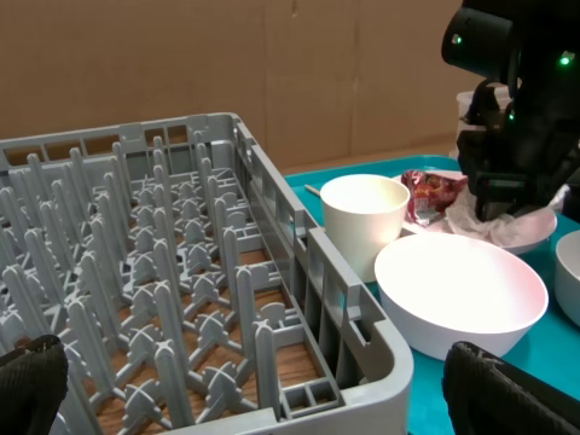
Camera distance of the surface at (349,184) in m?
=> The depth is 0.380m.
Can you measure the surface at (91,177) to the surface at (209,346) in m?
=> I'd say 0.350m.
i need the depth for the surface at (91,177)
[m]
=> About 0.525m from the camera.
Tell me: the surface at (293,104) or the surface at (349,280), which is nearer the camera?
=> That's the surface at (349,280).
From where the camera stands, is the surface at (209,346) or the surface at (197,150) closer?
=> It's the surface at (209,346).
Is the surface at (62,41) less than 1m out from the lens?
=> Yes.
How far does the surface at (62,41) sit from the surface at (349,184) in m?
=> It comes to 0.408m.
